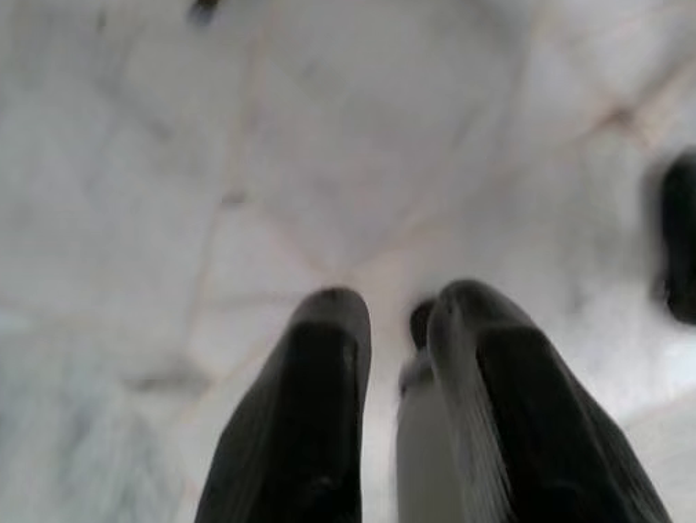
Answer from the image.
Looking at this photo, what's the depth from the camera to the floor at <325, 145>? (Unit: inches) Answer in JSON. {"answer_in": 26.1}
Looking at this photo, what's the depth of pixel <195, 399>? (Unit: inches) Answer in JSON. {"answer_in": 27.6}
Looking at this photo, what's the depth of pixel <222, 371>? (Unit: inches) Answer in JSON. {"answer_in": 27.3}
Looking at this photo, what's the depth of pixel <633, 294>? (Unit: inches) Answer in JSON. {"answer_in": 24.5}
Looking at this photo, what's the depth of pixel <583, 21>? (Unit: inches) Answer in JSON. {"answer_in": 24.3}
